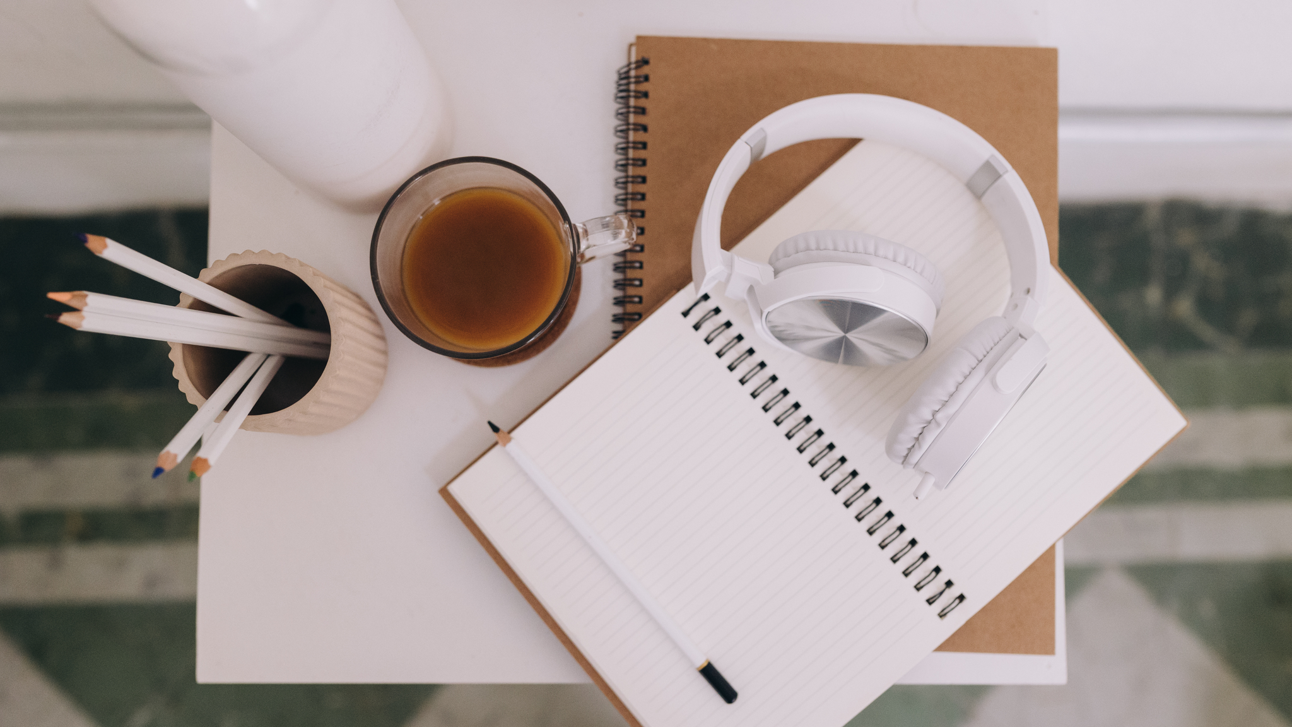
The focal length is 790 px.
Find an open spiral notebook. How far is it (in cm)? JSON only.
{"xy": [804, 479], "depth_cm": 41.0}
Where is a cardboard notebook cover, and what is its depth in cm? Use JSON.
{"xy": [774, 78], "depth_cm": 43.7}
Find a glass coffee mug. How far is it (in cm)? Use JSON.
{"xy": [482, 257], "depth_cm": 40.1}
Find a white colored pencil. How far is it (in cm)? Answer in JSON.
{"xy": [185, 316], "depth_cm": 30.6}
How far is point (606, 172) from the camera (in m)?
0.444
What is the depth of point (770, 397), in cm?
41.5
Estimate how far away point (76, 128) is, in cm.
59.3
